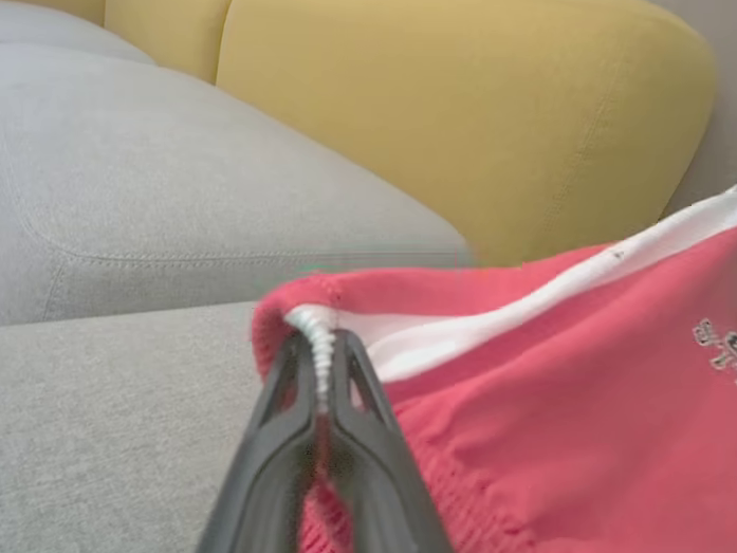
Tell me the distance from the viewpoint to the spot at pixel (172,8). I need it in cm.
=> The camera is 161.4 centimeters from the spot at pixel (172,8).
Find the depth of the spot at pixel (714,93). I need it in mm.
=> The spot at pixel (714,93) sits about 779 millimeters away.
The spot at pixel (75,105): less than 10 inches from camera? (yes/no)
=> No.
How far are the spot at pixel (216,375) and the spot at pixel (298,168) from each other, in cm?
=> Straight line: 49.4 centimeters.
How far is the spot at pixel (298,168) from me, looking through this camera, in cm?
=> The depth is 69.0 centimeters.
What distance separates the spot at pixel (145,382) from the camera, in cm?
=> Approximately 21.7 centimeters.
